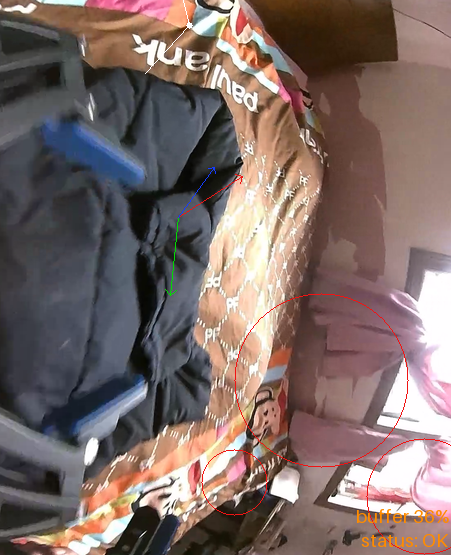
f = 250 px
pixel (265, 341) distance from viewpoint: 0.57 m
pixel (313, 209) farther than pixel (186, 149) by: 0.54 m
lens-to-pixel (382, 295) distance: 0.83 m
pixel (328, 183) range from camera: 0.94 m
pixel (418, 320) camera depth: 0.75 m
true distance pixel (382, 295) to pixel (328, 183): 0.51 m
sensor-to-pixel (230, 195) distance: 0.40 m
